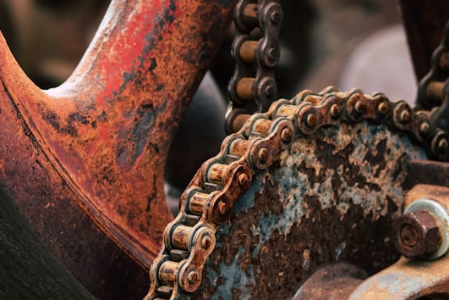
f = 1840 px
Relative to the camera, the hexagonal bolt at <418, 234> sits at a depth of 789 mm.
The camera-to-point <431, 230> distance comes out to 790 mm.
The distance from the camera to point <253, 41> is 854 mm.
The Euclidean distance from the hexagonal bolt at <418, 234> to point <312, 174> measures 53 mm.
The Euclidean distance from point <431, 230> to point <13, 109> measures 185 mm.
